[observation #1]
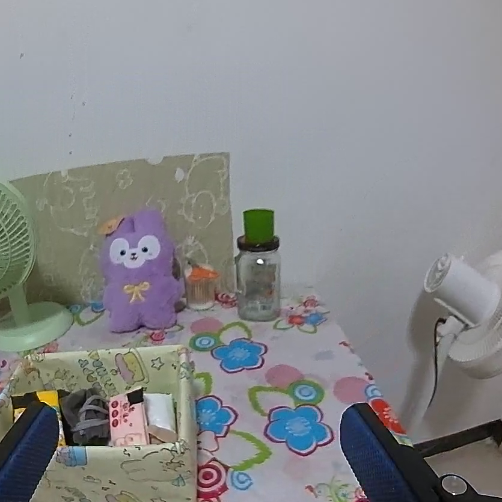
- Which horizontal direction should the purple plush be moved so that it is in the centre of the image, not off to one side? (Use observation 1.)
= right
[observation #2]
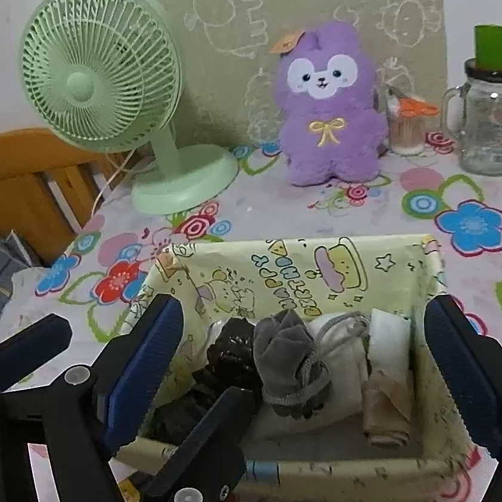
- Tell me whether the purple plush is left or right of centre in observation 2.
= right
